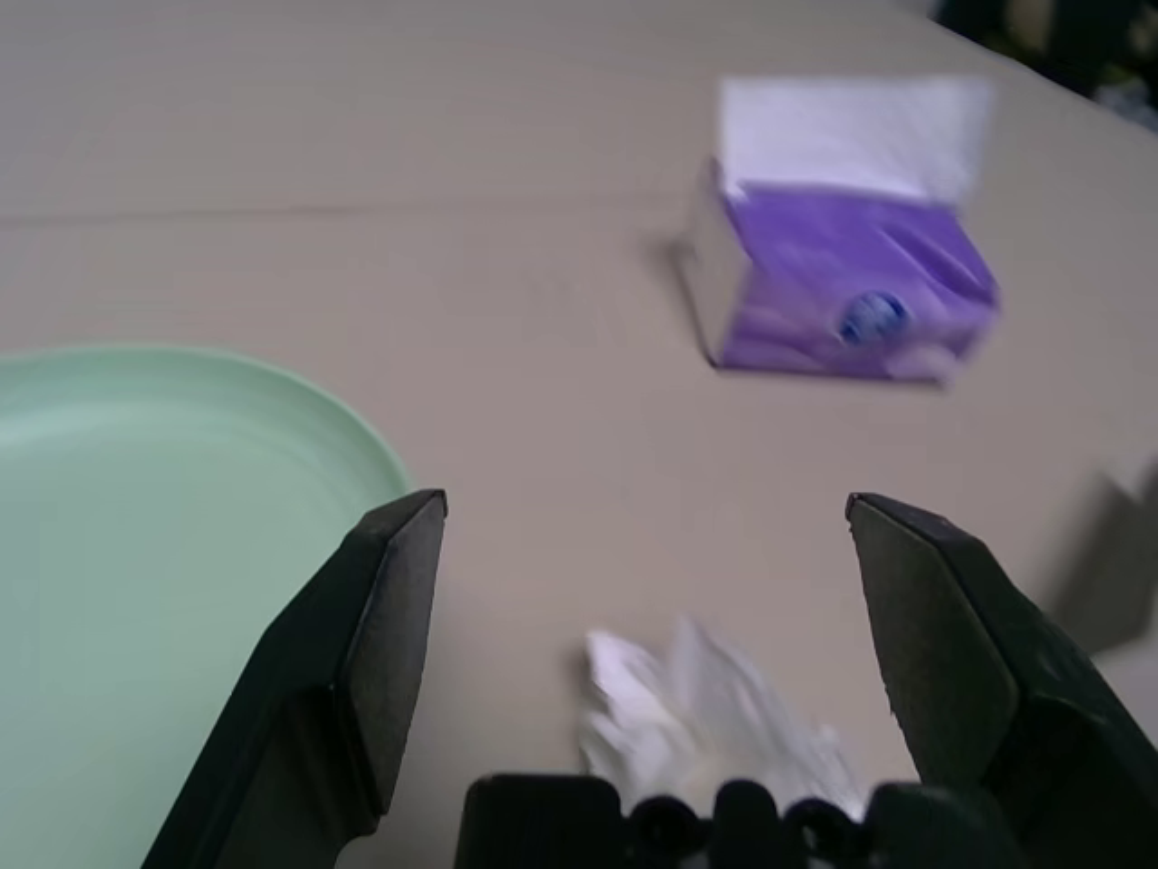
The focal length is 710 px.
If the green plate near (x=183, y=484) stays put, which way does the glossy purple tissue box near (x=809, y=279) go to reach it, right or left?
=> left
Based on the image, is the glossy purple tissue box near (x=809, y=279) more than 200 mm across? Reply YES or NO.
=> NO
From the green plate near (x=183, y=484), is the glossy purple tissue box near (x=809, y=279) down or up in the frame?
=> up
